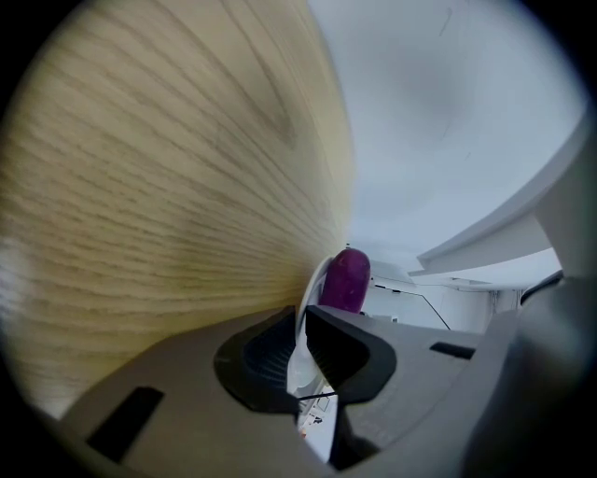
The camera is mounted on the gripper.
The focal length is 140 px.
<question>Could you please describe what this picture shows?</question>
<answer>A gripper with dark finger tips is seen close to a pale wood-grained surface, with a shiny purple object resting beyond the tips and white surfaces to the right.</answer>
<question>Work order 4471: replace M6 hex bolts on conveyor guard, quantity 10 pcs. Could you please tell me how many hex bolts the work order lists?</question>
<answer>10 pcs</answer>
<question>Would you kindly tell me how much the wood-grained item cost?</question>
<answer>The photo can't show its price.</answer>
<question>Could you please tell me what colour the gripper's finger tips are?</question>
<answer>The gripper's finger tips are black.</answer>
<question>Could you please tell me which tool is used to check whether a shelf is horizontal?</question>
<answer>A spirit level.</answer>
<question>distance camera the eggplant at (x=347, y=277)</question>
<answer>138 mm</answer>
<question>Say the depth of the spot at (x=392, y=281).</question>
<answer>1716 mm</answer>
